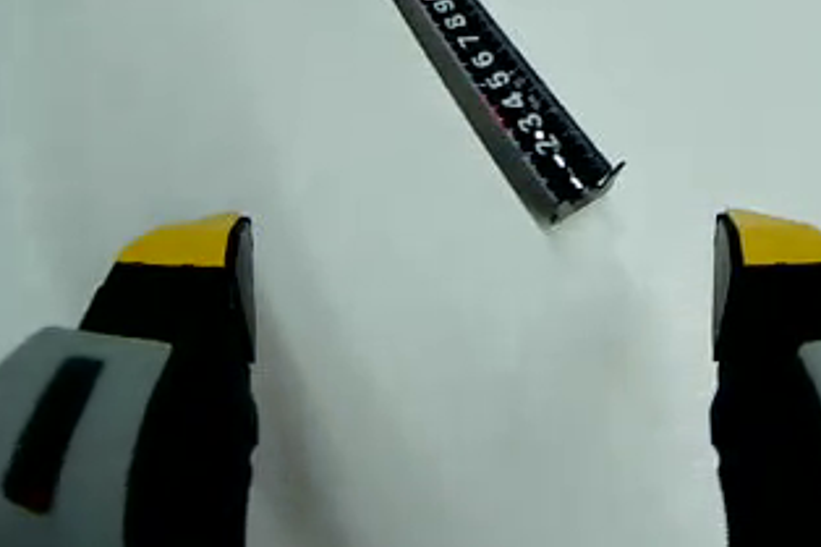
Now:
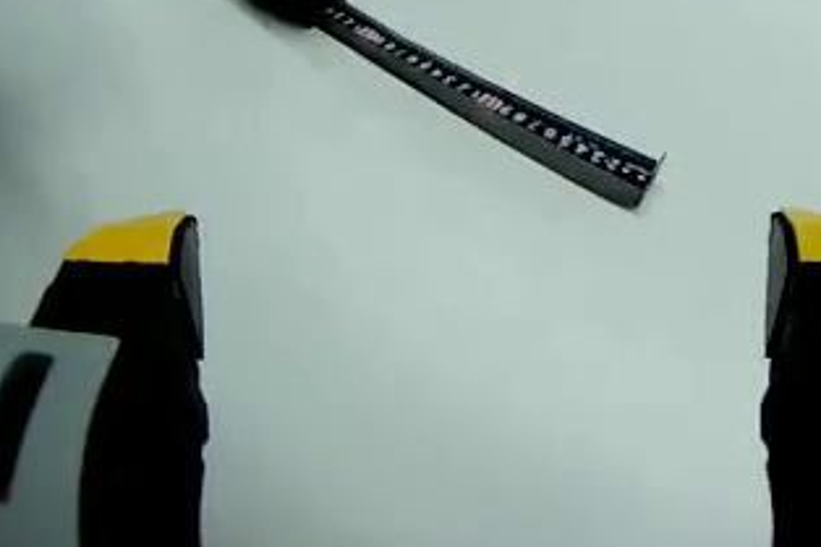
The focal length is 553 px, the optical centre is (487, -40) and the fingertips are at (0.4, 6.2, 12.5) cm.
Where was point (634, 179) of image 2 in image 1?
[563, 181]
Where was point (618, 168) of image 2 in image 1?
[549, 154]
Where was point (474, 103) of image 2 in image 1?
out of view
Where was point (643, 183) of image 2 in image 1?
[577, 192]
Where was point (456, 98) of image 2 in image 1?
out of view
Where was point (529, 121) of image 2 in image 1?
[464, 33]
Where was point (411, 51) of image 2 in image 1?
out of view
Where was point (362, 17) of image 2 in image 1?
out of view
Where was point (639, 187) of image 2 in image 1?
[566, 197]
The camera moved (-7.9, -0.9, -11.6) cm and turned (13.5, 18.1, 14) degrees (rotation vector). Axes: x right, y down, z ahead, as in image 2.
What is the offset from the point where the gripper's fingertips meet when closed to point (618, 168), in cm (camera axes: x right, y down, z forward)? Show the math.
Same point in image 1: (549, 154)
Lens distortion: large, but it mostly cancels out here
With the camera's turn undone = (549, 154) rotated by (-13.5, -18.1, -14) degrees = (439, 315)
Parallax in x = 439 − 618 = -179 px
Pixels from centre = 439 − 487 = -48 px
Depth = (focal length × move right − pixels from centre × move ahead) / parallax = (553 × (-7.9) − (-48) × (-11.6)) / (-179) = (-4368.7 − 556.8) / (-179) = -4925.5 / (-179) = 27.5 cm
Right of the camera ≈ 7.0 cm
Down from the camera ≈ 11.1 cm
Offset = (right, down, depth) − fingertips = (7.0, 11.1, 27.5) − (0.4, 6.2, 12.5) = (6.6, 4.9, 15.0) cm
Would closing now pinch that exact spot? no
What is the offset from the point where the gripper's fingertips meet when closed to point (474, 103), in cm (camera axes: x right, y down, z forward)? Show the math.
Same point in image 1: out of view, so can't triangulate
Depth ≈ 30.3 cm
Right of the camera ≈ -0.7 cm
Down from the camera ≈ 8.0 cm
Offset = (right, down, depth) − fingertips = (-0.7, 8.0, 30.3) − (0.4, 6.2, 12.5) = (-1.1, 1.8, 17.8) cm
Would closing now pinch that exact spot? no
